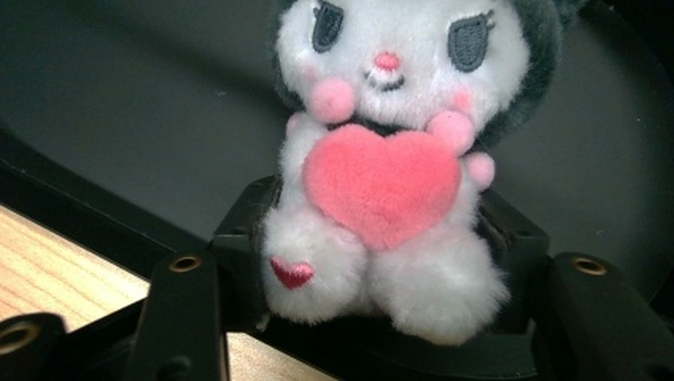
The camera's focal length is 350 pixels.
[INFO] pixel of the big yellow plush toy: can't see any big yellow plush toy
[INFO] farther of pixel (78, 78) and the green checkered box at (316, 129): not in frame
